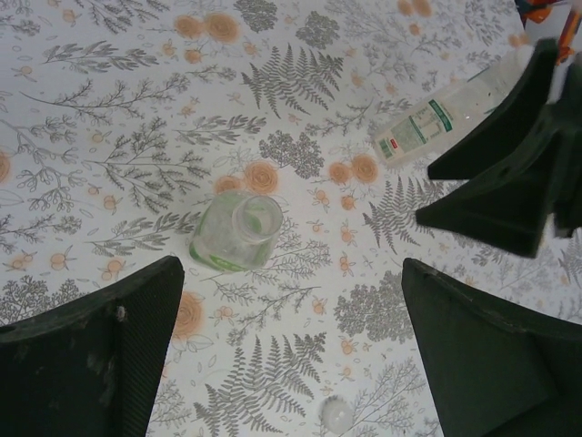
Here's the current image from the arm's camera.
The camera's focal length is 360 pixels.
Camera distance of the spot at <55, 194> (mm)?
about 332 mm
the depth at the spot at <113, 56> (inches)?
about 14.9 in
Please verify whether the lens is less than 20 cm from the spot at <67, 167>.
no
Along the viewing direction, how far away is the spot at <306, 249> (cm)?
about 42.0 cm
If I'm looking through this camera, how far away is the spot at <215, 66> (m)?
about 0.421 m
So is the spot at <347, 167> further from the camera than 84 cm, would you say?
no
